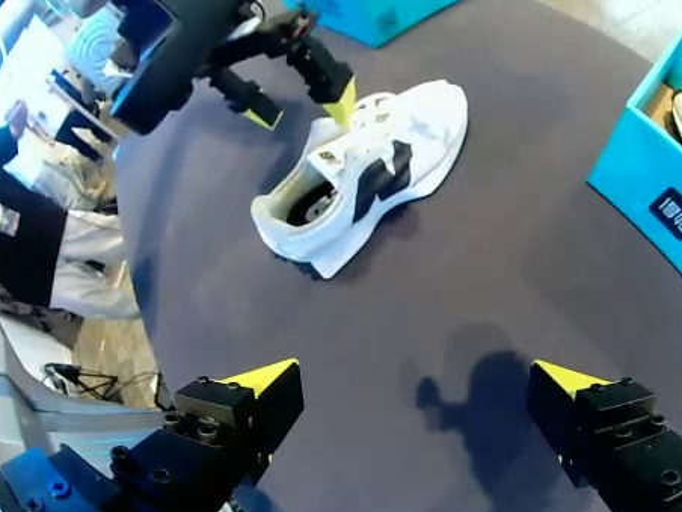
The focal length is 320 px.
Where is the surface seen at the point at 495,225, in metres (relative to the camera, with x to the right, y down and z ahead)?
(0.168, -0.033, 0.317)

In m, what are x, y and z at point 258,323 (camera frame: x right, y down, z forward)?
(-0.110, 0.087, 0.401)

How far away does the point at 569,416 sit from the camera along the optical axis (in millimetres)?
68

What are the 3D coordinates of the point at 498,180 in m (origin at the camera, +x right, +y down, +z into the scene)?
(0.180, -0.089, 0.329)

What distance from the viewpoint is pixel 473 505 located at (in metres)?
0.243

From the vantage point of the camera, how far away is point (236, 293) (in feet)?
1.407

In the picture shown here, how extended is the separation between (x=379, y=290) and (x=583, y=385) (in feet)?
0.916

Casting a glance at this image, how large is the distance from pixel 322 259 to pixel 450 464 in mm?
263

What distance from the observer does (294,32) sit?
14.3 cm

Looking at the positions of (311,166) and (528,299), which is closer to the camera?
(528,299)

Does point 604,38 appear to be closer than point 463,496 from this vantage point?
No

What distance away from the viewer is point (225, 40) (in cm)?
14.9

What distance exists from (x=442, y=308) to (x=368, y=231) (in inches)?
4.70

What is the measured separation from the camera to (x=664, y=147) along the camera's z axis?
14.7cm

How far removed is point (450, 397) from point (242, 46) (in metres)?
0.347

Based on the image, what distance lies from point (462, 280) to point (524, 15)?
513 millimetres

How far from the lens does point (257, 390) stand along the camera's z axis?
3.47 inches

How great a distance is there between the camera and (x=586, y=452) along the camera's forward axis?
54 mm

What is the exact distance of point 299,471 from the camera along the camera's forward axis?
0.329 m

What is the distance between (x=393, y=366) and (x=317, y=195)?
0.676 ft
